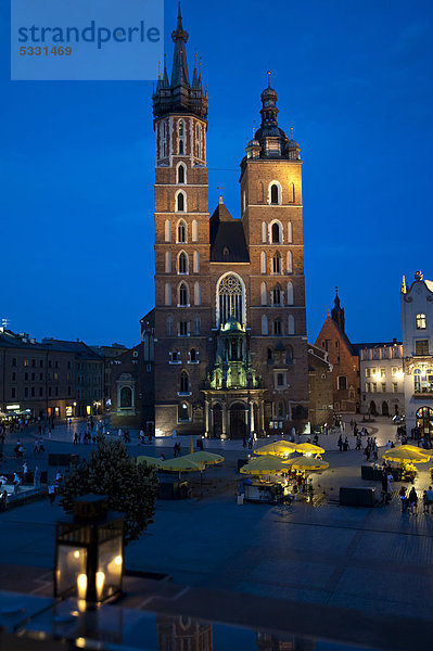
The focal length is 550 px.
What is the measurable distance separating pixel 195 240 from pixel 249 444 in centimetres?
2329

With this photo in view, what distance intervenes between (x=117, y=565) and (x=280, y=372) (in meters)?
48.5

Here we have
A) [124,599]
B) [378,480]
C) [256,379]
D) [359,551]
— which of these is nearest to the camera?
[124,599]

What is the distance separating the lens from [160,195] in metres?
59.7

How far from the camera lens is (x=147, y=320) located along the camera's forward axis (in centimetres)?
6581

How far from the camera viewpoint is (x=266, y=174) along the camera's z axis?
6112 centimetres

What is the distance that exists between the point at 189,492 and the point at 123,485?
13.0 meters

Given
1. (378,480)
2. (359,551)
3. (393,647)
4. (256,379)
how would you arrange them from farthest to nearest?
(256,379)
(378,480)
(359,551)
(393,647)

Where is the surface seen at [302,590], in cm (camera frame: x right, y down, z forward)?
(235, 728, 1506)

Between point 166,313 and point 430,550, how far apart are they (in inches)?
1682

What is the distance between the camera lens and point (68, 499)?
16.8 meters

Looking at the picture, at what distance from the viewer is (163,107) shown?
62.1 m

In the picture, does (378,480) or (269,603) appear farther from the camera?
(378,480)

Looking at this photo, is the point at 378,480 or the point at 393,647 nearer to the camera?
the point at 393,647

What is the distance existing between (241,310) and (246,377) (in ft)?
26.0

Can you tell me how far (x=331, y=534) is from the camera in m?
21.1

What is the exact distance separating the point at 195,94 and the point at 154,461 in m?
48.0

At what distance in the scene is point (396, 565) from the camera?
17250mm

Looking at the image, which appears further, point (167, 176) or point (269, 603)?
point (167, 176)

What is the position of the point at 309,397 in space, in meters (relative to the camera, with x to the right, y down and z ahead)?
(10.46, 8.08, 61.53)

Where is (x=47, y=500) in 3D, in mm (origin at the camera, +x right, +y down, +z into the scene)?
(-8655, 8960, 28078)

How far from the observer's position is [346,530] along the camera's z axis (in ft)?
71.2

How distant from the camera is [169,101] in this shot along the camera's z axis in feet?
204
